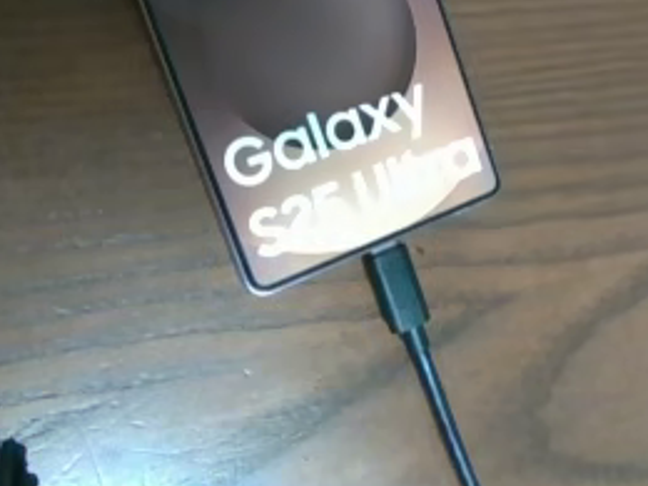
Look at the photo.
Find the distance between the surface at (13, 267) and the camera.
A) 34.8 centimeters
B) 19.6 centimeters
B

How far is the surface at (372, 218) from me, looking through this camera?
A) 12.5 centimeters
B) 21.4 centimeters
B

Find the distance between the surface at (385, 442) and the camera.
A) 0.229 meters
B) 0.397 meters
A

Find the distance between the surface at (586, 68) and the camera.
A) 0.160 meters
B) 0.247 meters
B

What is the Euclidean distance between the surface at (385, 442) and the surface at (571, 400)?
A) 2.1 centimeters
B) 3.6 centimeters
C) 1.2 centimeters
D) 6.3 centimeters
D

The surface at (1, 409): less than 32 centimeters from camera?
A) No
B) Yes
B

